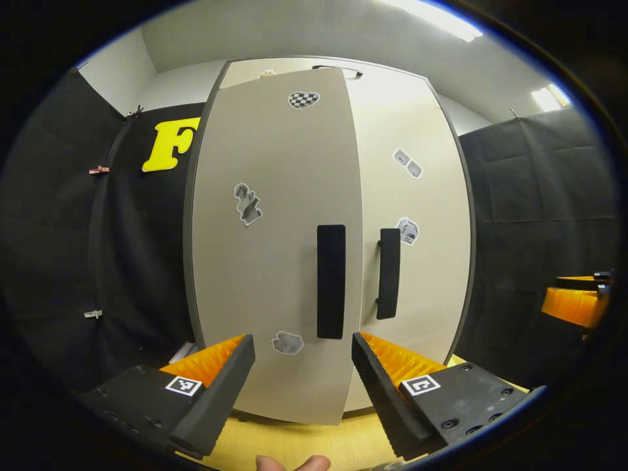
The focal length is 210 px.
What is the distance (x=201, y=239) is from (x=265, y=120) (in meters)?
0.22

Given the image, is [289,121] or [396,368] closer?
[396,368]

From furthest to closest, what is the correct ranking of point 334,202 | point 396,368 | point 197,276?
1. point 197,276
2. point 334,202
3. point 396,368

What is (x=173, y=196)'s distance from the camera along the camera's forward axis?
715 millimetres

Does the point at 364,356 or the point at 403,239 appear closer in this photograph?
the point at 364,356

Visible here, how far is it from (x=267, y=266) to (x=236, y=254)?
0.167 ft

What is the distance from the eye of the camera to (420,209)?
0.30 meters

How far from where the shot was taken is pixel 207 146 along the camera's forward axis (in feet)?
0.95

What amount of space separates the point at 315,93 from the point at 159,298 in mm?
946

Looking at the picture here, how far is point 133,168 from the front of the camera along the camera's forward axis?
0.63 meters

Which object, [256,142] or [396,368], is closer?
[396,368]

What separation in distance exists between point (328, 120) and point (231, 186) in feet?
0.55

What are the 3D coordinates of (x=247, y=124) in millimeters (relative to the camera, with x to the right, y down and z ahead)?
(-99, -194, 267)

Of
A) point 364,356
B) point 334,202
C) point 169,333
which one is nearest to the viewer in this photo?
point 364,356

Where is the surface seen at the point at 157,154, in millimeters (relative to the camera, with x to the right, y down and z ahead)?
(-701, -424, 682)

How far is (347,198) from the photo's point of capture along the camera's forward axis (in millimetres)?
220

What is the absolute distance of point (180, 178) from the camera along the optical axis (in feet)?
2.38

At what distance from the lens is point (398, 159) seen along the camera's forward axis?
0.975 feet

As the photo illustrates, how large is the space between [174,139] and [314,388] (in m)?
1.11

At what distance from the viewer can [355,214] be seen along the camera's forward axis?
216 mm

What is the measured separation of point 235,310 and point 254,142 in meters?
0.27

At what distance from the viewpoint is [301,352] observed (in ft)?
0.75

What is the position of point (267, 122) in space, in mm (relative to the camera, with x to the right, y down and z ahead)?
(-65, -187, 256)
